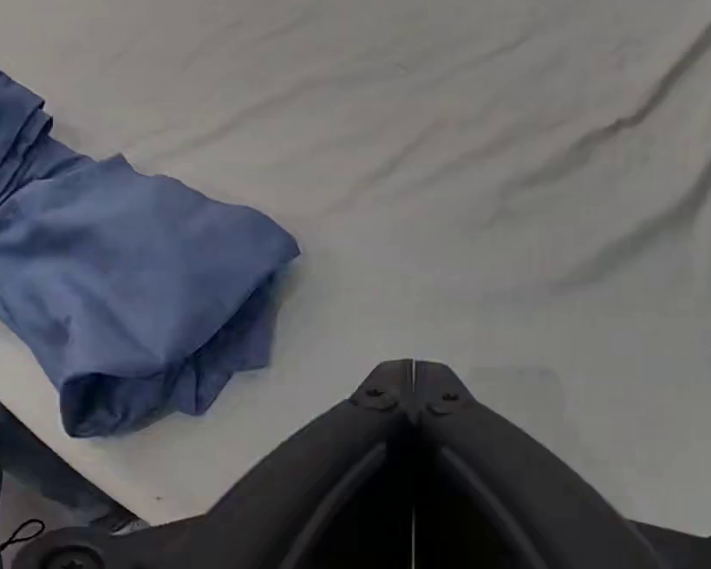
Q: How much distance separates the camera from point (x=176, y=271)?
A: I'd estimate 27.3 centimetres.
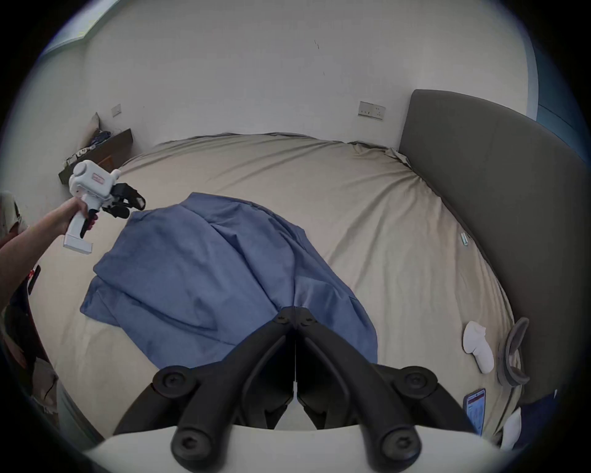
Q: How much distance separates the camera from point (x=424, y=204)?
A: I'd estimate 53.6 centimetres.
